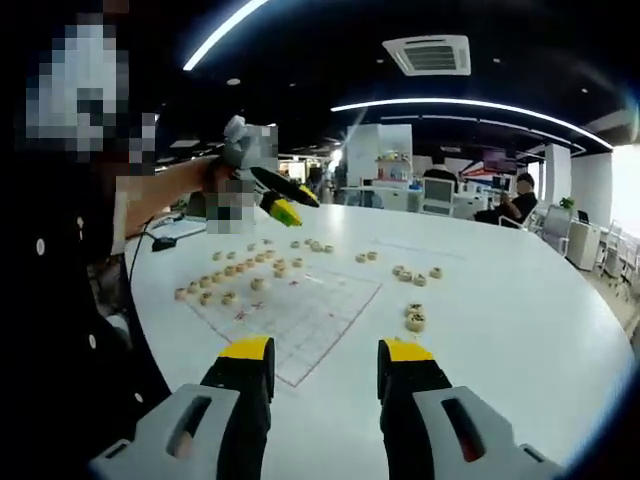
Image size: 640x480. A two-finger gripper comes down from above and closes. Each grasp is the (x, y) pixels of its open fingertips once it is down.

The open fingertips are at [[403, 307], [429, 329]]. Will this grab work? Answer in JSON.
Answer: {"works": true}

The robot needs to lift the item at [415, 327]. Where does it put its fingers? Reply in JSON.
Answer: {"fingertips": [[397, 317], [430, 319]]}

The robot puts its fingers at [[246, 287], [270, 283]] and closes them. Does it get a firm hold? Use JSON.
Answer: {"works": true}

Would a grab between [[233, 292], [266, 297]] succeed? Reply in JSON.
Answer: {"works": false, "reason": "misses"}

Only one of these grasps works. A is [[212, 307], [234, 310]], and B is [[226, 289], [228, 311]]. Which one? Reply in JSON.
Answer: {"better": "B", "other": "misses"}

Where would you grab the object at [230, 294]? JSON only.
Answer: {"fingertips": [[219, 298], [240, 300]]}

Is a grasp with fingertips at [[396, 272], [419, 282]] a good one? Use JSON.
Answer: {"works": false, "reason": "too_narrow"}

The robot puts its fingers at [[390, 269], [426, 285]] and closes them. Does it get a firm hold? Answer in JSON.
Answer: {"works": true}

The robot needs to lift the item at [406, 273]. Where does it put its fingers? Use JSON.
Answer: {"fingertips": [[389, 270], [428, 284]]}

